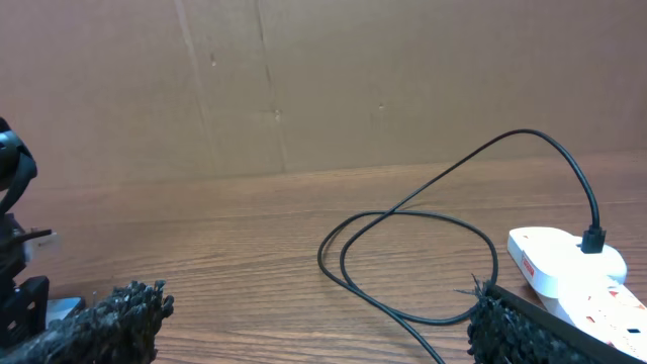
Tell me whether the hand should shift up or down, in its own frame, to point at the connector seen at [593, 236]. down
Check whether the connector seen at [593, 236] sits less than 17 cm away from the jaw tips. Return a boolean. false
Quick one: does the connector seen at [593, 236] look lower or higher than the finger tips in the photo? higher
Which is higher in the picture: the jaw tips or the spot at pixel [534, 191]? the spot at pixel [534, 191]
